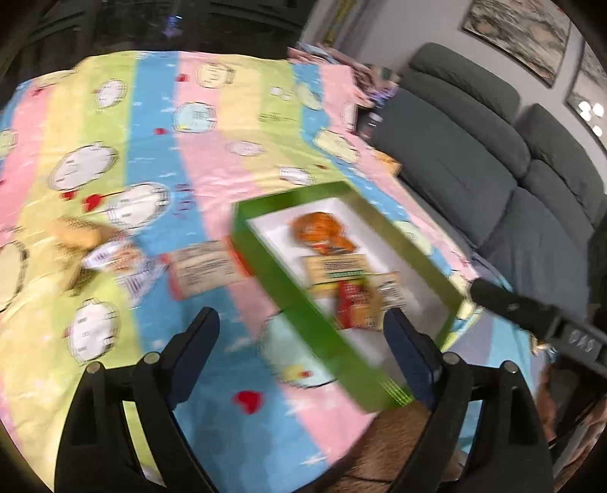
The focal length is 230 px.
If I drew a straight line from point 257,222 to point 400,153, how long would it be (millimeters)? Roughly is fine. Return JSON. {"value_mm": 631}
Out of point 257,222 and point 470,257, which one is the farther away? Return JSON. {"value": "point 470,257"}
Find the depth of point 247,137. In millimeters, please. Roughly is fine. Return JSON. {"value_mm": 507}
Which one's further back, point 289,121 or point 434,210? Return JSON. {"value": "point 434,210"}
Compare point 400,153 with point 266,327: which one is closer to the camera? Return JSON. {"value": "point 266,327"}
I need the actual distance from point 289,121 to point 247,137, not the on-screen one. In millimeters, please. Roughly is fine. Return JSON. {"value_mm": 153}
